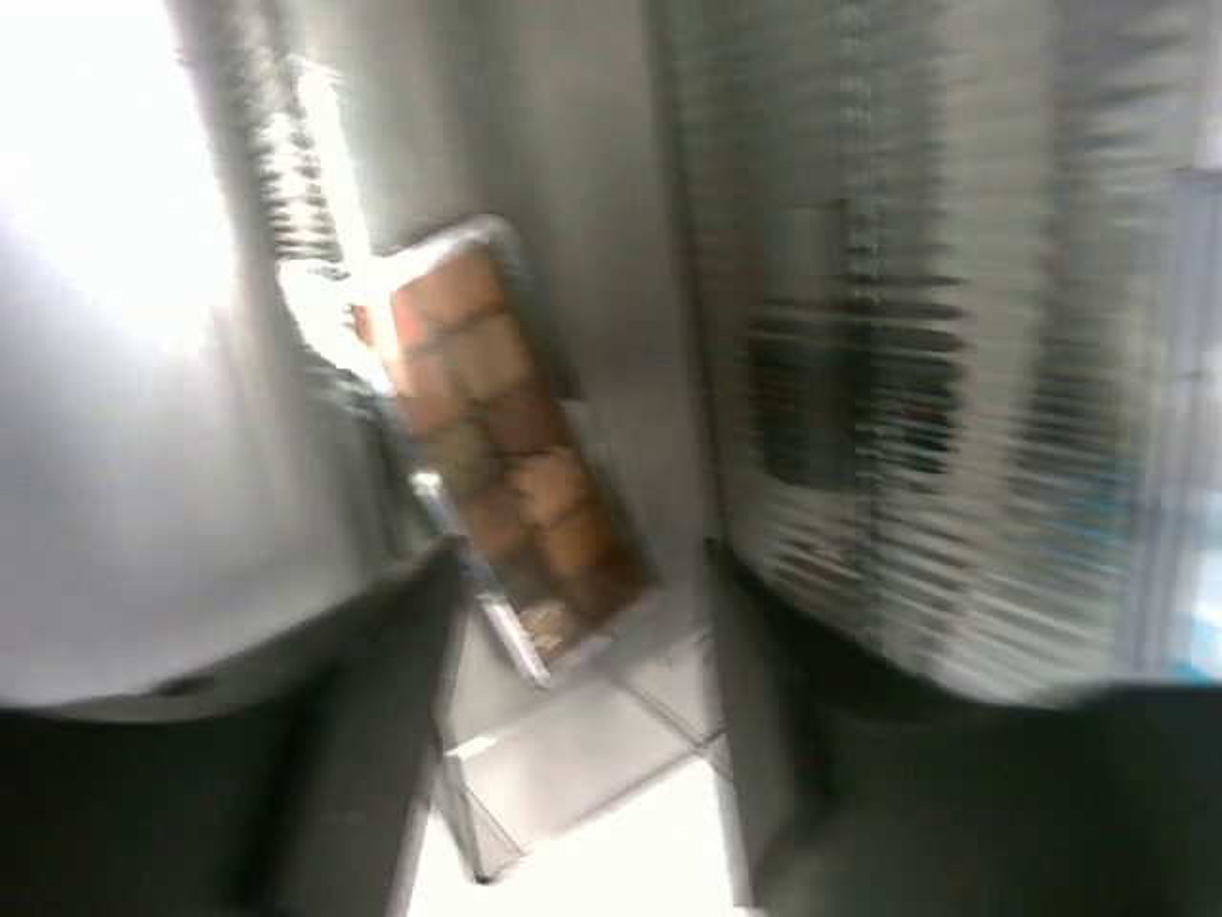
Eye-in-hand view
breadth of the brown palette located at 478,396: 1.7 inches
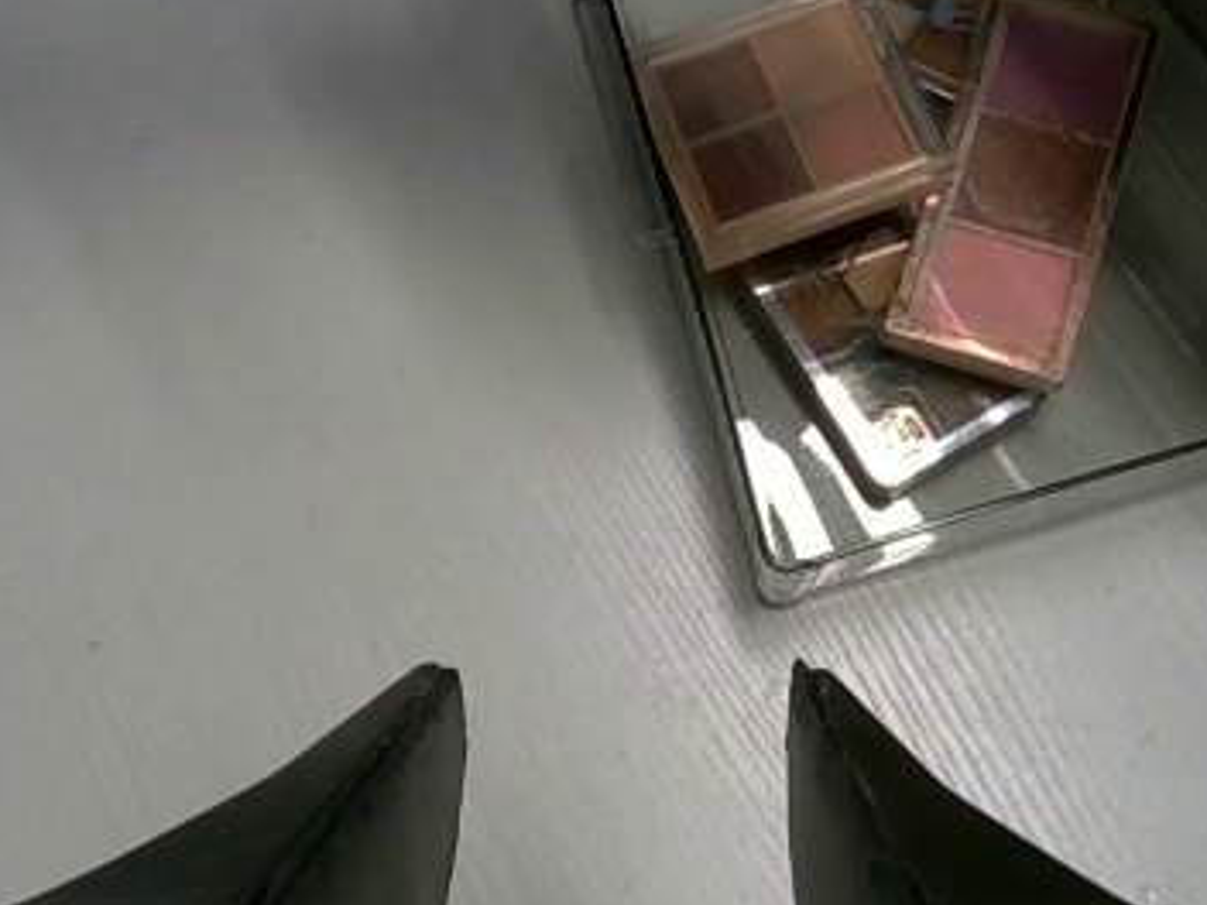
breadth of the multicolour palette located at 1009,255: 1.5 inches
